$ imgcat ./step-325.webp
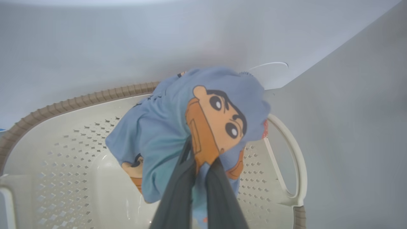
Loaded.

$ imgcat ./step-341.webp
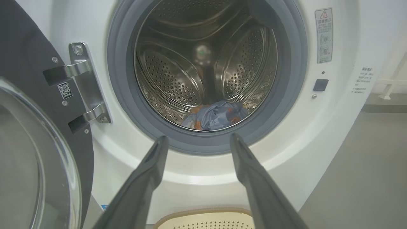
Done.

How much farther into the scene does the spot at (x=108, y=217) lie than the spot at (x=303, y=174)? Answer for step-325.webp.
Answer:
0.092 m
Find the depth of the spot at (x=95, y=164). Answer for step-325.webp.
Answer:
0.261 m
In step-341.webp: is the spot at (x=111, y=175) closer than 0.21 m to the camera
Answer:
Nope
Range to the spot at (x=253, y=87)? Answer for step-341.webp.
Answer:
0.622 m
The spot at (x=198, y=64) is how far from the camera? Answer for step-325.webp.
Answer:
0.191 m
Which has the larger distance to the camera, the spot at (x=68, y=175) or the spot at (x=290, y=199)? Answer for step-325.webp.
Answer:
The spot at (x=68, y=175)
